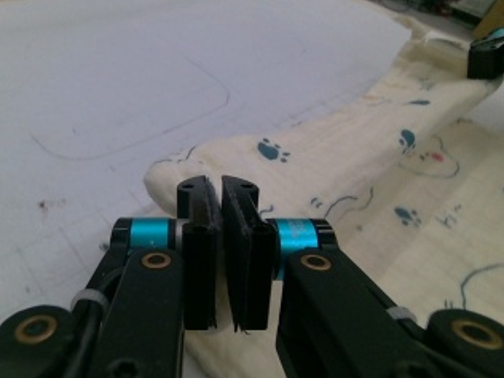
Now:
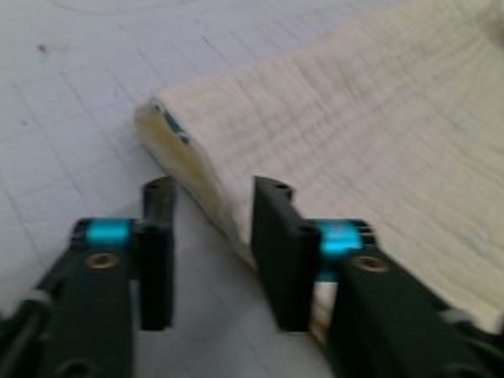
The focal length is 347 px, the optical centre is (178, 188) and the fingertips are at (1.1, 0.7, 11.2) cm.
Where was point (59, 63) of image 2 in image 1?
[58, 218]
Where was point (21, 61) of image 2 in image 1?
[24, 222]
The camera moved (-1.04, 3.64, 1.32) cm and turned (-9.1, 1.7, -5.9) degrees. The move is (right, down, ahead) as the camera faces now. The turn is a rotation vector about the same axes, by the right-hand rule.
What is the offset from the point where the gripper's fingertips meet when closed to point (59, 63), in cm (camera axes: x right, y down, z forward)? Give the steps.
In image 1: (58, 218)
Lens distortion: small
Without the rotation = (58, 218) rotated by (9.1, -1.7, 5.9) degrees = (46, 150)
Shift in y = 150 - 63 = 87 px
Pixels from centre = 150 - 188 = -38 px
Depth = (focal length * move down - pixels from centre * move ahead) / shift = (347 * 3.64 - (-38) * 1.32) / 87 = (1263.08 - (-50.16)) / 87 = 1313.24 / 87 = 15.1 cm
Right of the camera = (x - centre x) * depth / focal length = (59 - 178) * 15.1 / 347 = -5.2 cm
Down from the camera = (y - centre y) * depth / focal length = (63 - 188) * 15.1 / 347 = -5.4 cm
Offset = (right, down, depth) - fingertips = (-5.2, -5.4, 15.1) - (1.1, 0.7, 11.2) = (-6.3, -6.1, 3.9) cm
Would closing now pinch that exact spot? no
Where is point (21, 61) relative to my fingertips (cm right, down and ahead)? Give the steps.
In image 1: (24, 222)
Lens distortion: small
Without the rotation = (24, 222) rotated by (9.1, -1.7, 5.9) degrees = (12, 150)
Shift in y = 150 - 61 = 89 px
Pixels from centre = 150 - 188 = -38 px
Depth = (focal length * move down - pixels from centre * move ahead) / shift = (347 * 3.64 - (-38) * 1.32) / 89 = (1263.08 - (-50.16)) / 89 = 1313.24 / 89 = 14.8 cm
Right of the camera = (x - centre x) * depth / focal length = (21 - 178) * 14.8 / 347 = -6.7 cm
Down from the camera = (y - centre y) * depth / focal length = (61 - 188) * 14.8 / 347 = -5.4 cm
Offset = (right, down, depth) - fingertips = (-6.7, -5.4, 14.8) - (1.1, 0.7, 11.2) = (-7.8, -6.1, 3.6) cm
Would closing now pinch that exact spot? no
